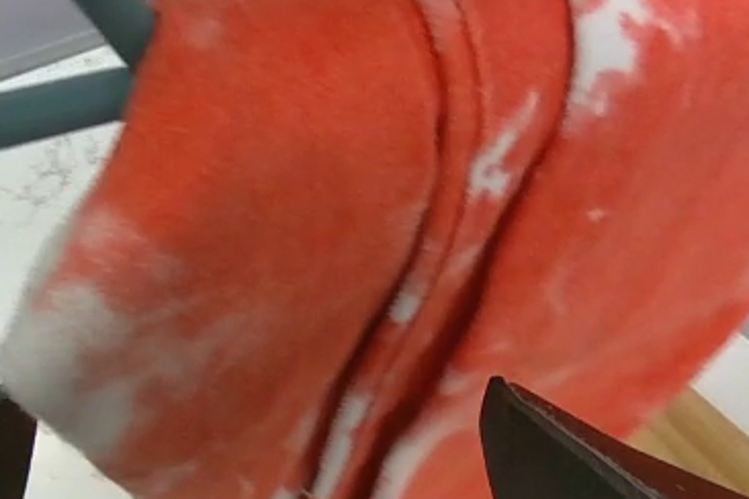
Does the red trousers at [434, 148] sit on the left-hand side of the gripper in this picture? Reply YES or NO. NO.
Estimate the distance from the camera to the red trousers at [434, 148]. (Unit: centimetres) No need to be exact. Approximately 11 centimetres.
